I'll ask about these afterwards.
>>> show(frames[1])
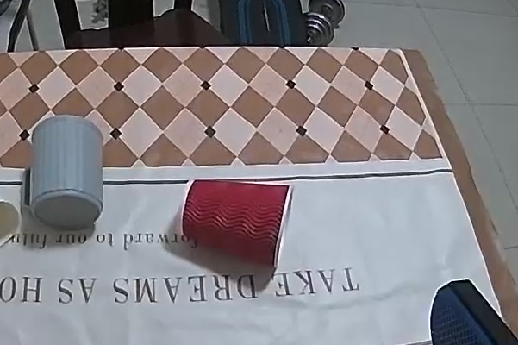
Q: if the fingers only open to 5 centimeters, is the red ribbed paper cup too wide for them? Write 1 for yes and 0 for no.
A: 1
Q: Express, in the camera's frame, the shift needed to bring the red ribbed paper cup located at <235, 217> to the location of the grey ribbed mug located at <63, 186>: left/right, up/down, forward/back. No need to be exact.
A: 15 centimeters to the left, 2 centimeters up, 1 centimeter forward
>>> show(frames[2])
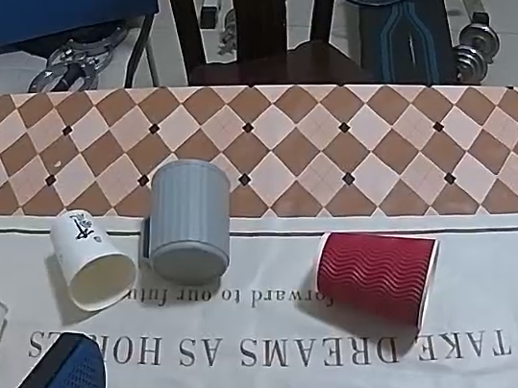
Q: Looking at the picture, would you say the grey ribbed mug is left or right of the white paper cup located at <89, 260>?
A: right
